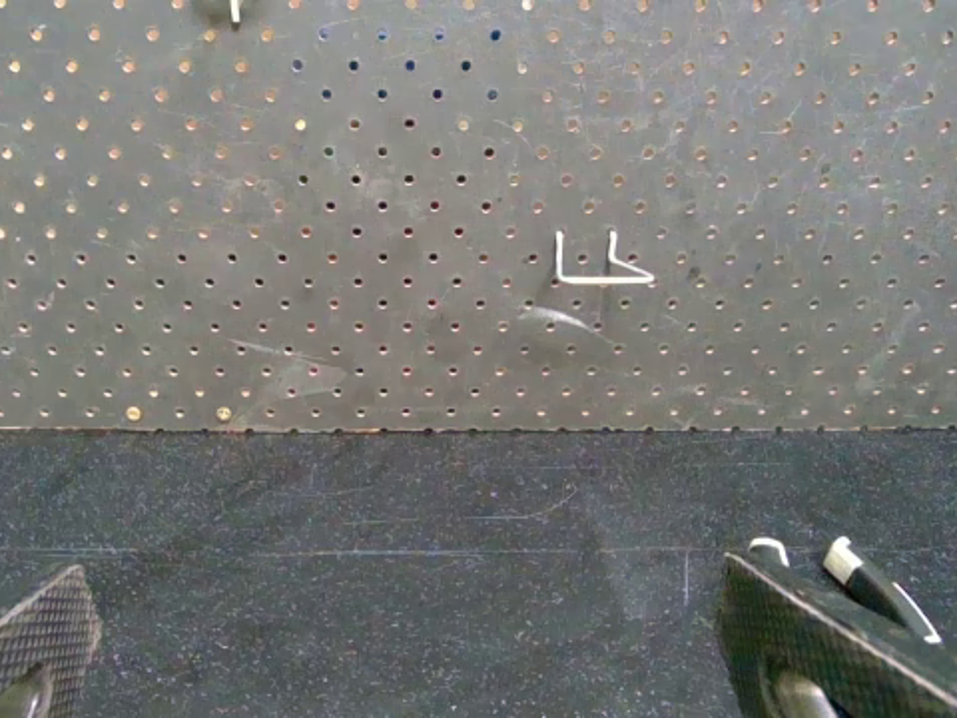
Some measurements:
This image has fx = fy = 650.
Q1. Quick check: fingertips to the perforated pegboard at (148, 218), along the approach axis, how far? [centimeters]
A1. 24.1 centimeters more.

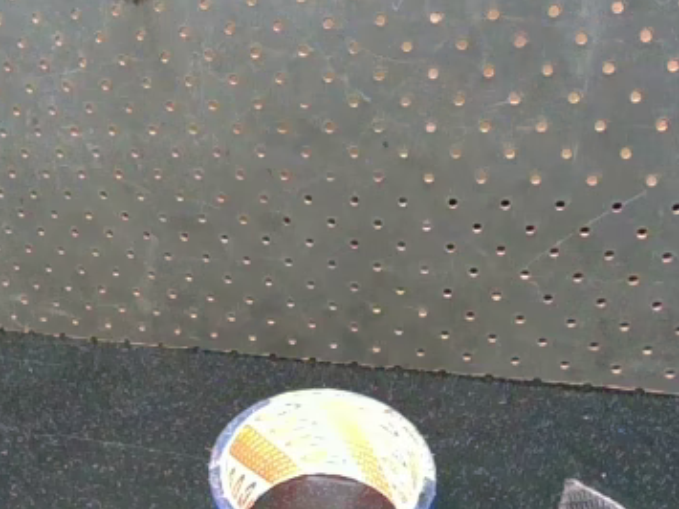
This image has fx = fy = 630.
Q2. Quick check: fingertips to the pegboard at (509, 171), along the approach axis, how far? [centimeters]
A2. 24.2 centimeters more.

